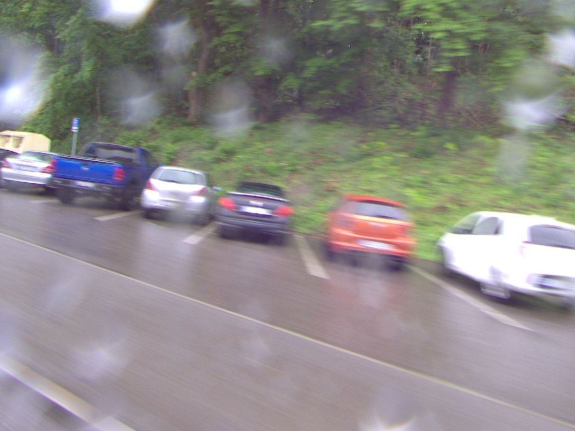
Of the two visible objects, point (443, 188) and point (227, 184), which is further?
point (227, 184)

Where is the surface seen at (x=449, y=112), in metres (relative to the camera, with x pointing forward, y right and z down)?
(22.53, 7.55, -4.65)

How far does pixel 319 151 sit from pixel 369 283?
521 inches

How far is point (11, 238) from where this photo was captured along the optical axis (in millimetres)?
9054

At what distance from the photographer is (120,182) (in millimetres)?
15300

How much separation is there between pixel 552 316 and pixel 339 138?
15708 mm

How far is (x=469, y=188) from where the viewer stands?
16540 mm

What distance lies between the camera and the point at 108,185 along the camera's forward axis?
15.3m

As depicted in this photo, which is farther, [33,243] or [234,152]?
[234,152]

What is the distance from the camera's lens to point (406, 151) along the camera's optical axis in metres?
20.2

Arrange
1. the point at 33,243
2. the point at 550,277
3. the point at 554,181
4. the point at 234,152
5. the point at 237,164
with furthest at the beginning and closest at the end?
the point at 234,152
the point at 237,164
the point at 554,181
the point at 33,243
the point at 550,277

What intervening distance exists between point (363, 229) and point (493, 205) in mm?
6920

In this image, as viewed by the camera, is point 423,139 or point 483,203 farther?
point 423,139

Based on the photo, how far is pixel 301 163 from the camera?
66.3 feet

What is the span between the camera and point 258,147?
22.0 m

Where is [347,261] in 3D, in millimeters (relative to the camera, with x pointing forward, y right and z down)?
(10346, 1242, 912)

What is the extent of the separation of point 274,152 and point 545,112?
2935cm

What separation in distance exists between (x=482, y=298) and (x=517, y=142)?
45.8 ft

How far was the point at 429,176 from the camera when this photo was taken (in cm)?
1699

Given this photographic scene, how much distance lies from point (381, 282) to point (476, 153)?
11169mm

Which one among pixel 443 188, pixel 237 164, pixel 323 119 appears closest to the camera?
pixel 443 188

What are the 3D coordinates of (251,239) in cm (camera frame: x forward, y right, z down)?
(1226, -83, 55)

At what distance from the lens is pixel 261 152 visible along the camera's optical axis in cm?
2198
